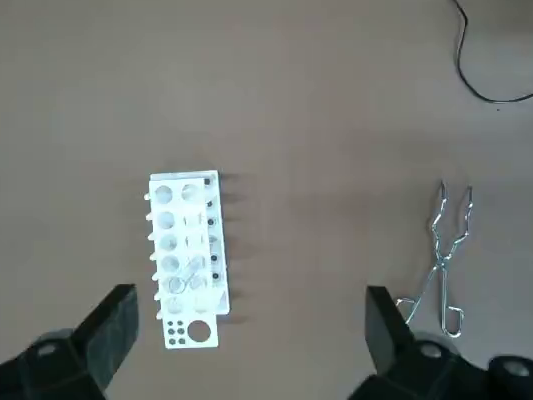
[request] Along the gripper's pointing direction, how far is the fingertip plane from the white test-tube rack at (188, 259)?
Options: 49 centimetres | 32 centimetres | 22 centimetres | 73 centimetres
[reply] 32 centimetres
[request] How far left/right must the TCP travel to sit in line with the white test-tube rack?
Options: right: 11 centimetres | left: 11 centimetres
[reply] left: 11 centimetres
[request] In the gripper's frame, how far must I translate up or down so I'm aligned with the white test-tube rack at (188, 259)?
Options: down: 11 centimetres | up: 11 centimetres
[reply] down: 11 centimetres
